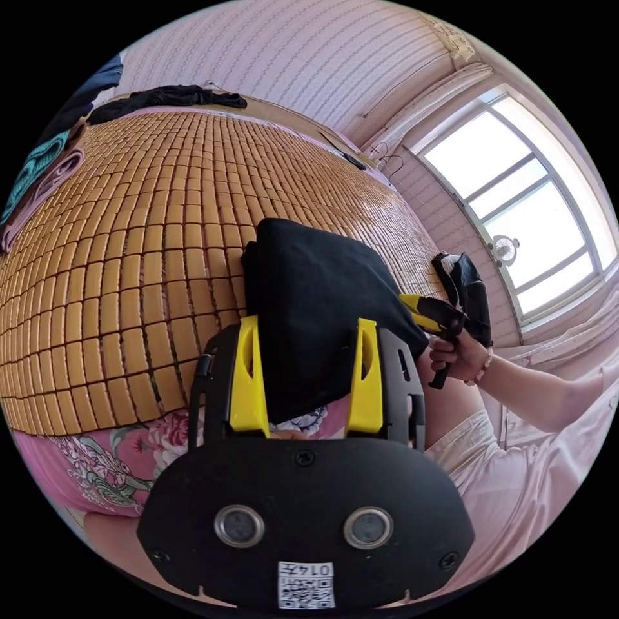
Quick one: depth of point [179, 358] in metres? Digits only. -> 0.167
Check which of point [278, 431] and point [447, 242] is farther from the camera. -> point [447, 242]
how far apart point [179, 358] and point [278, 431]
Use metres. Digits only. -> 0.148
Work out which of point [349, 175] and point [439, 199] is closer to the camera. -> point [349, 175]
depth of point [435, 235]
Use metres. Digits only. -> 1.785
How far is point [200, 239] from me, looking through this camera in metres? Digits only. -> 0.229
